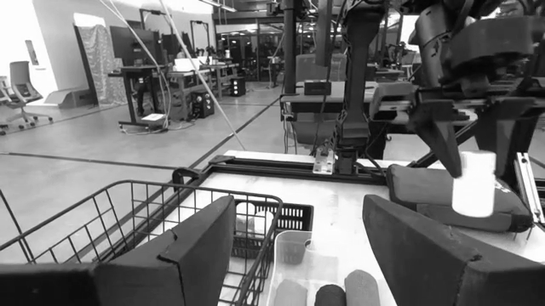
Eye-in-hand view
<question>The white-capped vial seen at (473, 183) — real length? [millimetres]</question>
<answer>62</answer>
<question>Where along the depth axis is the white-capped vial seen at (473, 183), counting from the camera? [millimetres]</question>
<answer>264</answer>
